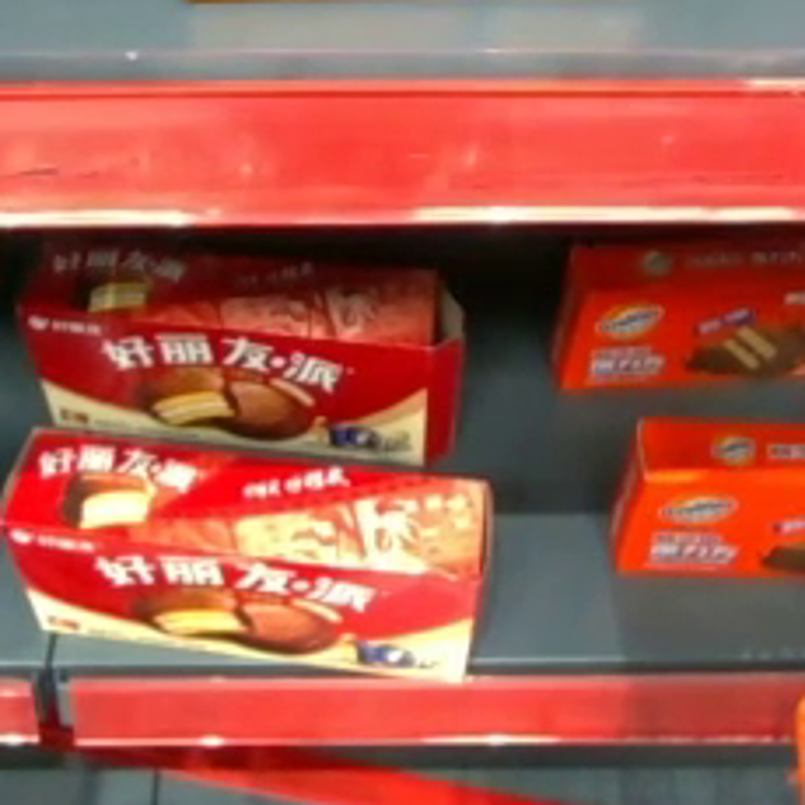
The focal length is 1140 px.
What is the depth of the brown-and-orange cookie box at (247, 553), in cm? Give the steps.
Physical size ≈ 21.9 cm
Opposite edges: (3, 523), (482, 583)
Size in the image = √((482 - 3)² + (583 - 523)²) = 483 px
Depth = focal length · physical size / size in the image = 1140 · 21.9 / 483 = 51.7 cm
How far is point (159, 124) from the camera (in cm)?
29.5
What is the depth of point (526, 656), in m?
0.59
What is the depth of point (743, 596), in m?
0.62
